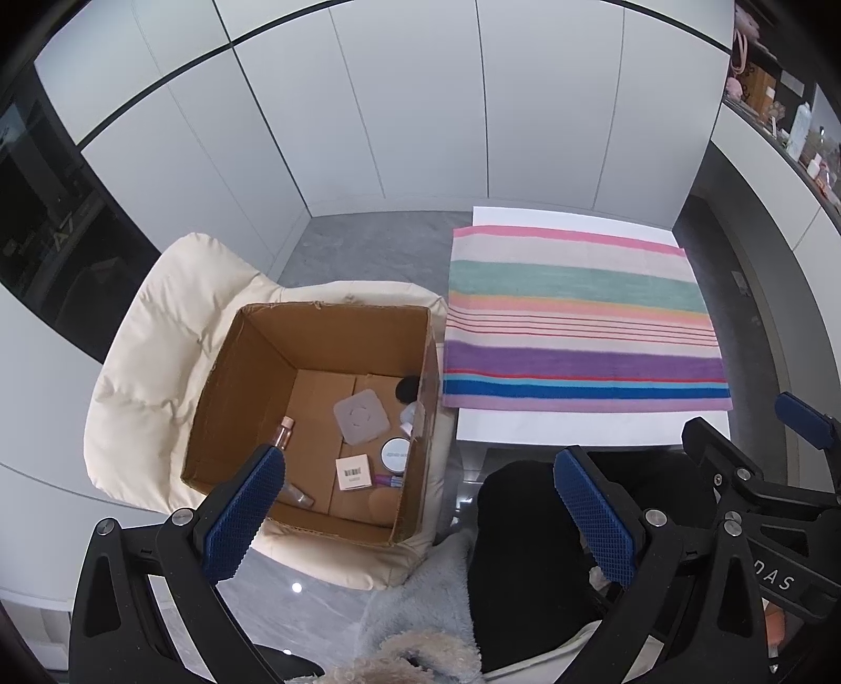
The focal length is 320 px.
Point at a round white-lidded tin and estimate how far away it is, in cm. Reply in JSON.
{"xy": [395, 454], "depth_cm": 46.6}
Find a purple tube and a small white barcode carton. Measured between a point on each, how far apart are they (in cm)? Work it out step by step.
Purple tube: pixel (388, 480), depth ~ 48.7 cm
Small white barcode carton: pixel (354, 472), depth ~ 46.7 cm
Gap across the image ~ 5.4 cm
Depth gap = 48.7 - 46.7 = 2.0 cm
Straight-line distance = sqrt(gap across the image**2 + depth gap**2) = sqrt(5.4**2 + 2.0**2) = 5.8 cm
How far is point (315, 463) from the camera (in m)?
0.531
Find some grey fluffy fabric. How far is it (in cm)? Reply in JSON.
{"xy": [421, 590], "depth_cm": 34.0}
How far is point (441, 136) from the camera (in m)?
1.030
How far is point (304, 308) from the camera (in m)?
0.421
